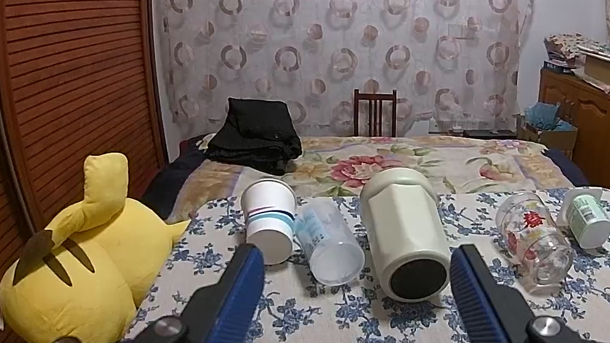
Compared to the yellow plush toy, which way vertically is the white paper cup in the image, down or up? up
Going by the photo, to move the yellow plush toy to where the white paper cup is, would you go right or left? right
Is the white paper cup less wide than 3 inches? Answer yes or no. yes
